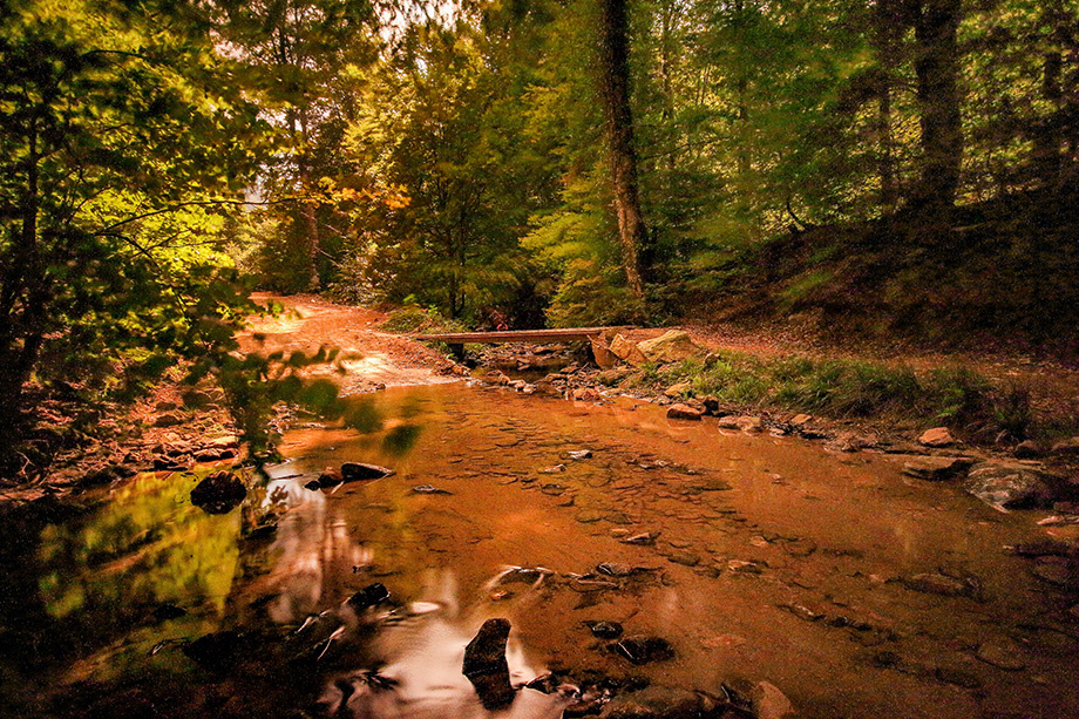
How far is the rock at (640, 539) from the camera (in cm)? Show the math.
Opposite edges: (621, 538), (657, 538)
Real size ≈ 26.2 cm
Apparent size = 657 − 621 = 36 px
Focal length ≈ 470 px
Depth = focal length × real size ÷ apparent size = 470 × 26.2 ÷ 36 = 342.1 cm
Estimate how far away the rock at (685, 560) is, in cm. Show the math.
Opposite edges: (668, 554), (699, 562)
Real size ≈ 21.6 cm
Apparent size = √((699 − 668)² + (562 − 554)²) = 32 px
Depth = focal length × real size ÷ apparent size = 470 × 21.6 ÷ 32 = 317.2 cm
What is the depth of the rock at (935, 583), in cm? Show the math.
Opposite edges: (906, 579), (974, 589)
Real size ≈ 40.3 cm
Apparent size = √((974 − 906)² + (589 − 579)²) = 69 px
Depth = focal length × real size ÷ apparent size = 470 × 40.3 ÷ 69 = 274.5 cm
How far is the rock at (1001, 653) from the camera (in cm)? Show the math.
Opposite edges: (980, 646), (1025, 666)
Real size ≈ 22.8 cm
Apparent size = √((1025 − 980)² + (666 − 646)²) = 49 px
Depth = focal length × real size ÷ apparent size = 470 × 22.8 ÷ 49 = 218.7 cm
